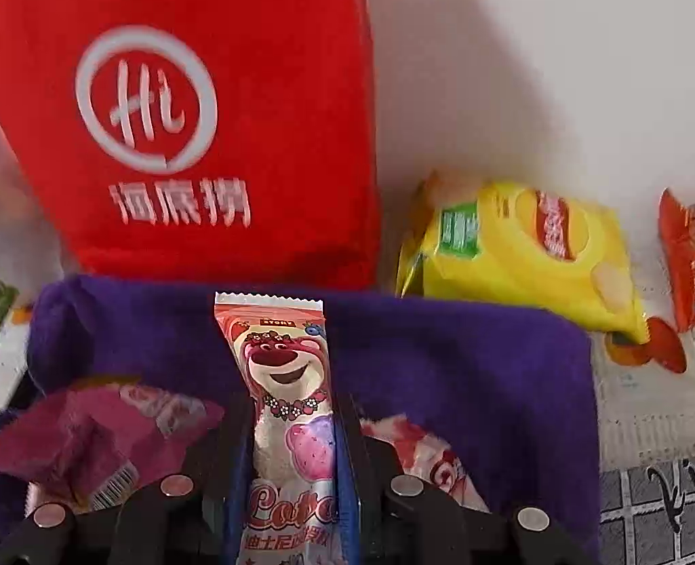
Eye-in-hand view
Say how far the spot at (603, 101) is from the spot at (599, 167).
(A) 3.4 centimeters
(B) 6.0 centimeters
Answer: B
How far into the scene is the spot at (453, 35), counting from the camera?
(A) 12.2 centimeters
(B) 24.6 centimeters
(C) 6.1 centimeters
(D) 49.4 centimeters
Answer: B
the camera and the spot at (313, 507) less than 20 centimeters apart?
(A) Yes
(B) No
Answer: A
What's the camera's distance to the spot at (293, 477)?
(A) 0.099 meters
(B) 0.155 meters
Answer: A
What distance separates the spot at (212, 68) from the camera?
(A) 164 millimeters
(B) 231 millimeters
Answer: A
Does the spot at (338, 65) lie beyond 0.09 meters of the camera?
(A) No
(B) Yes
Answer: B
